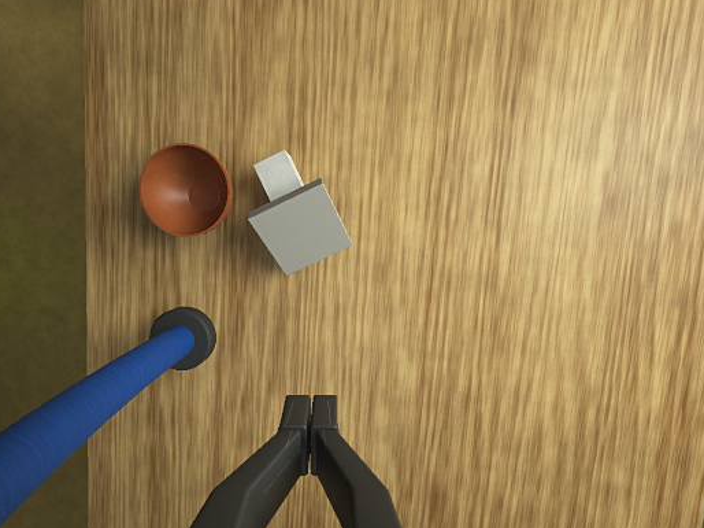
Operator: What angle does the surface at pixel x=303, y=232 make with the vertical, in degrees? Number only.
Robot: 60
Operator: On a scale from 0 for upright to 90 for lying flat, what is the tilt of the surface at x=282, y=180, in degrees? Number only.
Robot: 90
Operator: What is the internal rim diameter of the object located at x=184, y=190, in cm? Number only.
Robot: 11
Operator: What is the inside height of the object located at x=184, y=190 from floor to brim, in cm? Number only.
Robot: 5
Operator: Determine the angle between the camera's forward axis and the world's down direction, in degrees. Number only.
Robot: 6
